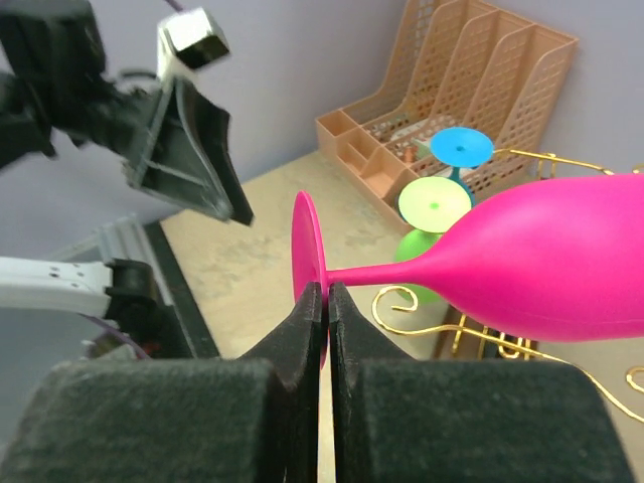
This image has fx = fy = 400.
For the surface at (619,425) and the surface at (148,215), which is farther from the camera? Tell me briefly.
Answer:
The surface at (148,215), by depth.
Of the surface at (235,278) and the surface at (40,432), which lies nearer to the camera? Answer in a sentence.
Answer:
The surface at (40,432) is nearer.
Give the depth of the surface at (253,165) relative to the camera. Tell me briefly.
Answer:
91.0 centimeters from the camera.
